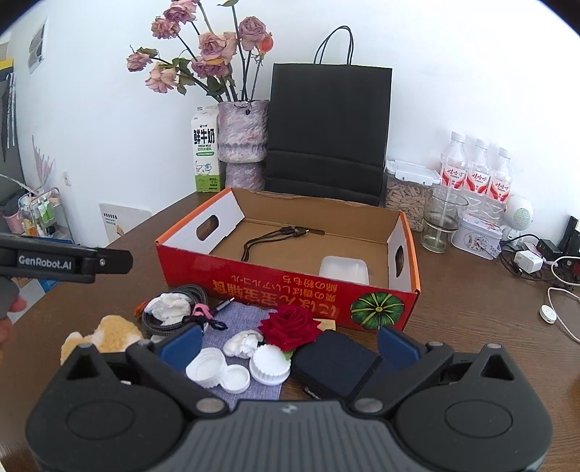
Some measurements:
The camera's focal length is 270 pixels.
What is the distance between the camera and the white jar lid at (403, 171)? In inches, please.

19.1 in

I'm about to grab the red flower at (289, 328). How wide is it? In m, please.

0.055 m

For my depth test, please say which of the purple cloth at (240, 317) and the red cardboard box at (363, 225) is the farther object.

The red cardboard box

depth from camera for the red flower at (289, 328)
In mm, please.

256 mm

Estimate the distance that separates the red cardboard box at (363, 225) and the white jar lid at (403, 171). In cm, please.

15.0 cm

